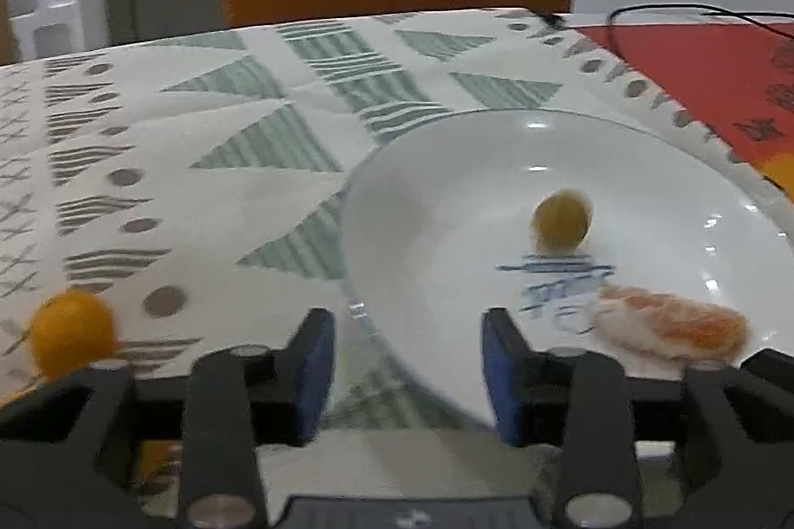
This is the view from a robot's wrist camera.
When you look at this photo, can you tell me which of the two, the white plate or the small orange at [73, 325], is positioned farther away from the camera that took it?
Answer:
the white plate
Give me the depth of the small yellow-green round fruit at [563, 215].
Answer:
11.4 inches
How wide does the small yellow-green round fruit at [563, 215] measure?
Answer:
1.1 inches
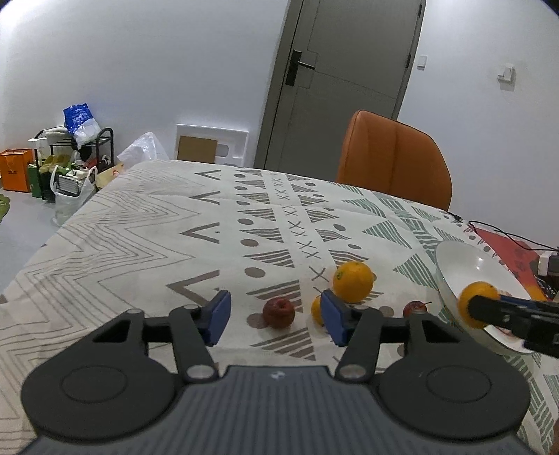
When you look at this photo, can you tell me which of the two, the dark red fruit at [278, 312] or the white plate, is positioned farther away from the camera that took it?
Answer:
the white plate
Give me the depth of the small yellow fruit at [354, 278].
Answer:
8.6 inches
How wide does the dark red fruit at [278, 312] measure?
Answer:
1.0 inches
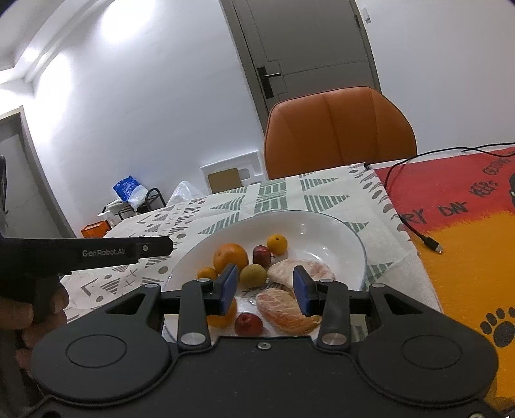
When you look at this photo, can you tell me which of the two, the dark red fruit at [247, 324] or the yellow fruit at [276, 243], is positioned farther away from the camera that took it?
Answer:
the yellow fruit
Give me the depth of the white plate.
Answer:
10.5 inches
How wide does the yellow fruit at [276, 243] measure?
Answer:
1.0 inches
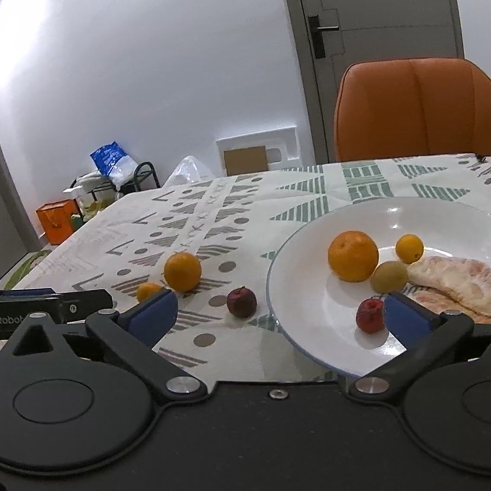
When you look at this photo, can you tell me which of the two, the small orange fruit at [351, 254] or the red fruit at [371, 311], is positioned farther away from the camera that took it?
Answer:
the small orange fruit
Give me the depth of the white plate.
Answer:
9.3 inches
How wide does the small orange fruit at [351, 254] measure?
Answer:
1.7 inches
